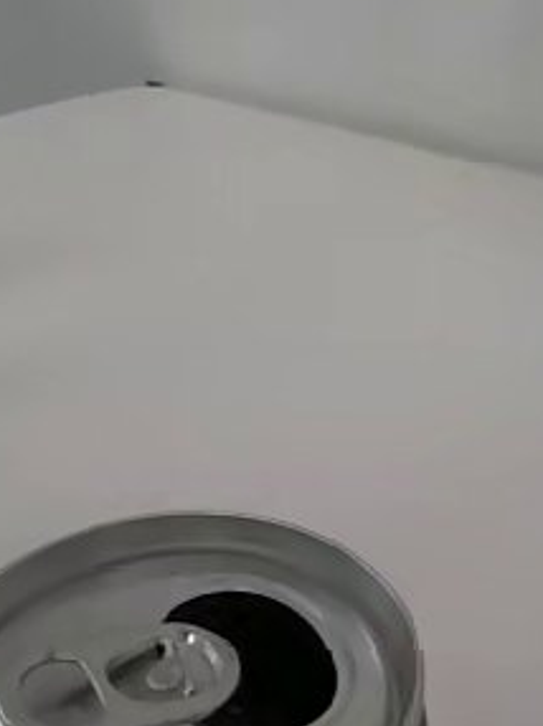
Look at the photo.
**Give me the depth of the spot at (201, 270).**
18.9 inches

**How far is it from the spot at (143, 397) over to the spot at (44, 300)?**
4.5 inches

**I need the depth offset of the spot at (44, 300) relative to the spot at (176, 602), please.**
13.9 inches

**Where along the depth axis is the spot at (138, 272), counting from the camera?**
19.0 inches

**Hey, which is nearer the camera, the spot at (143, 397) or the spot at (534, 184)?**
The spot at (143, 397)

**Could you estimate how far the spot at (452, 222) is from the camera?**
20.4 inches

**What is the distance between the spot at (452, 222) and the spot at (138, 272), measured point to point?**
6.3 inches

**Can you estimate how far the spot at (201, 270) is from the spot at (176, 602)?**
15.0 inches

